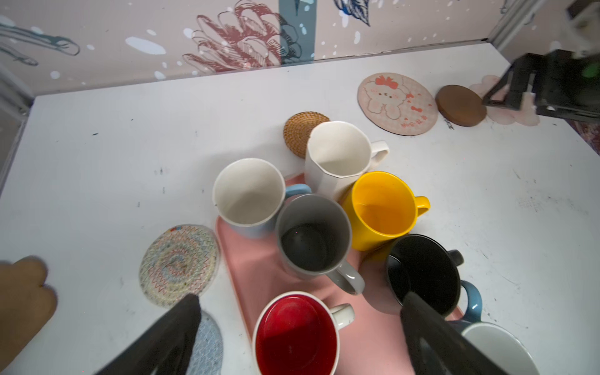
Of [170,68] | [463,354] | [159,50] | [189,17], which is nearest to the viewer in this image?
[463,354]

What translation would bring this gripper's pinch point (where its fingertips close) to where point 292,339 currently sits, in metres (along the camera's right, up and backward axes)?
(-0.007, -0.134, -0.173)

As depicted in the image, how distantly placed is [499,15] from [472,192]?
21.64 inches

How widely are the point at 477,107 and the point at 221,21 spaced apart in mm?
578

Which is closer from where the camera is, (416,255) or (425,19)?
(416,255)

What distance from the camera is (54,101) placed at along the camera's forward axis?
412 millimetres

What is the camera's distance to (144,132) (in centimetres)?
39.6

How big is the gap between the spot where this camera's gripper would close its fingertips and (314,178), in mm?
196

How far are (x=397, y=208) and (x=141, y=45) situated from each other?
55.7 cm

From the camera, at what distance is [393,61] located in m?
0.54

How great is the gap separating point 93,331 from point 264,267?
8.69 inches

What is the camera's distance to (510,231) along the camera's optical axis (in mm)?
360

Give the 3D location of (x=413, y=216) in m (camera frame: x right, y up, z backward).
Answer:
(0.136, -0.037, -0.251)

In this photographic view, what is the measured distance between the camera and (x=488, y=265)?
0.33m

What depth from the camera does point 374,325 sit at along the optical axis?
0.28m

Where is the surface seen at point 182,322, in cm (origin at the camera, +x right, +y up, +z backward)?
(-4.5, -5.0, -8.1)

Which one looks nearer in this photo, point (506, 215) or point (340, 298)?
point (340, 298)

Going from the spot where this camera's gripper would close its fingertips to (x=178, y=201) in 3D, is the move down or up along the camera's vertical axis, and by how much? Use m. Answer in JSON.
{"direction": "up", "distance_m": 0.023}

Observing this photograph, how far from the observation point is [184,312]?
8.3cm

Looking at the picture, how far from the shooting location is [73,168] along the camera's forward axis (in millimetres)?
354

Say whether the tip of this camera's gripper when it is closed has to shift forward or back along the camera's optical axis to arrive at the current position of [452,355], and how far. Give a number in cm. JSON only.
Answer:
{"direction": "back", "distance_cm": 2.9}

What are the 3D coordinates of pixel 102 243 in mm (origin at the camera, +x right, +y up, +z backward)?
(-288, -83, -309)

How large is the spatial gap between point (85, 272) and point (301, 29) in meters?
0.57

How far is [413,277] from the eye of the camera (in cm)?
30.1

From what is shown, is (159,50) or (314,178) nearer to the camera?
(314,178)

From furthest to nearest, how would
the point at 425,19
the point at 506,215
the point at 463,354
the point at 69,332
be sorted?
1. the point at 425,19
2. the point at 506,215
3. the point at 69,332
4. the point at 463,354

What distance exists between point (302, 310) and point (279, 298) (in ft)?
0.26
